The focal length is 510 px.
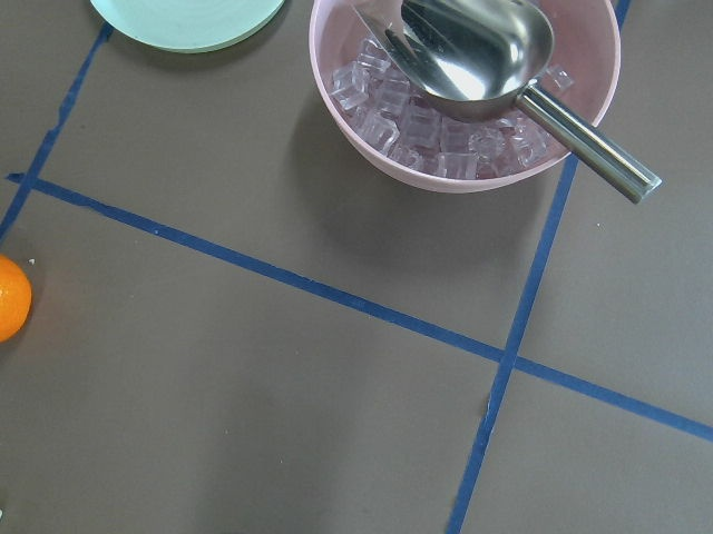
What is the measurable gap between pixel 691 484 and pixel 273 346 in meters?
0.324

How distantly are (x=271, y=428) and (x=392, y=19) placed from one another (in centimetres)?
30.4

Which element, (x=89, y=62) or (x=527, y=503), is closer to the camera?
(x=527, y=503)

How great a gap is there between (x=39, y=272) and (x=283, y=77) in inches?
9.74

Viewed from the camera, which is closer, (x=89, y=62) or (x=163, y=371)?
(x=163, y=371)

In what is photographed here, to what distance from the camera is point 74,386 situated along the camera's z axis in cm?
38.4

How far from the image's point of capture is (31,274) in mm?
397

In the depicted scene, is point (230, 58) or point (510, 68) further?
point (230, 58)

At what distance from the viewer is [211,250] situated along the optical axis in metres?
0.401

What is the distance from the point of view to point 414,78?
33.8 cm

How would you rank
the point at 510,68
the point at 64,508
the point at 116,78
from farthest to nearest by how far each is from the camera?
1. the point at 116,78
2. the point at 64,508
3. the point at 510,68

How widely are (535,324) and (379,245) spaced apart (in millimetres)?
134

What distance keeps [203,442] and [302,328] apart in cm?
11.0

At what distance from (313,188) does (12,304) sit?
0.234 meters

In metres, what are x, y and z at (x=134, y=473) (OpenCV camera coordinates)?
(-0.162, 0.152, 0.374)

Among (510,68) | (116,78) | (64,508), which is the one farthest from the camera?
(116,78)

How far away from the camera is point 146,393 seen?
1.257 feet

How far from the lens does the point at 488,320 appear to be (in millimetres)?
394

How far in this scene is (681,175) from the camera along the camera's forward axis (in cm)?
41.4

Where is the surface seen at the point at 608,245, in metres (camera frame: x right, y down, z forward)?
(0.198, -0.016, 0.404)

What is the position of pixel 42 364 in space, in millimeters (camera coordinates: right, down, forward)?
(-236, 75, 386)

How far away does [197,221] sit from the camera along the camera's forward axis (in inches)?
15.95

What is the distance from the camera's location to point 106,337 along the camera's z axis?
39.0cm
